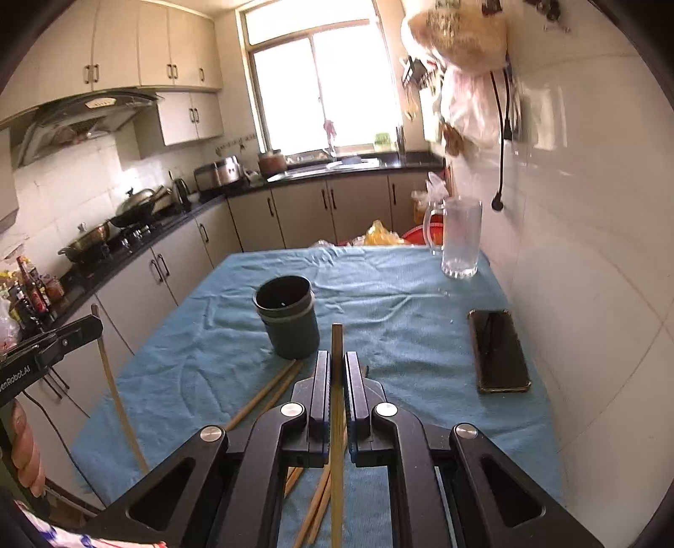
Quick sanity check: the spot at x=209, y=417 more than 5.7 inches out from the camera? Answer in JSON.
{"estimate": true}
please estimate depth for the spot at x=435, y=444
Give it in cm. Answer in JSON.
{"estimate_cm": 6.3}
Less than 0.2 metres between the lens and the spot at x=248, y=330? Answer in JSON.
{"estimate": false}
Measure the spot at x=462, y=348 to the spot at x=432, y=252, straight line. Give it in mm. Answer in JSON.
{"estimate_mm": 309}
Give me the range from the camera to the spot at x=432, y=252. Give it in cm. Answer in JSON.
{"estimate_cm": 58.7}
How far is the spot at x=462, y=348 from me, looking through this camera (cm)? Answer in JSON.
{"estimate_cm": 33.8}
